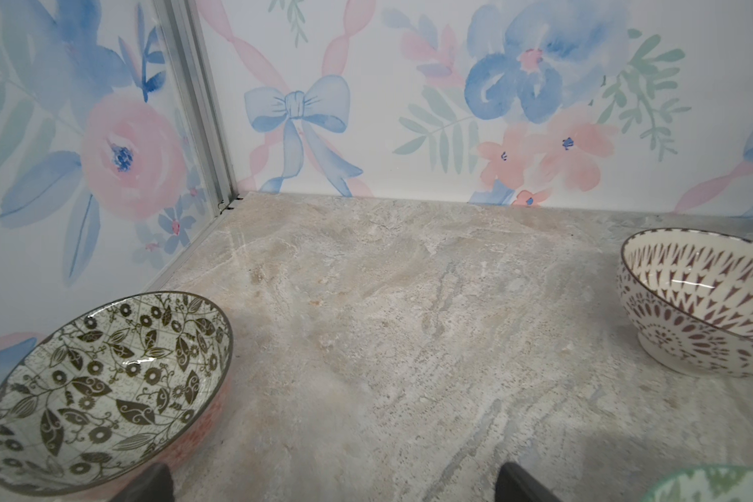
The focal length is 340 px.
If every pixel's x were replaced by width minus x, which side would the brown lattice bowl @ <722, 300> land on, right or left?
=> left
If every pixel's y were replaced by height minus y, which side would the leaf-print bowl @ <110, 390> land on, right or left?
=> left
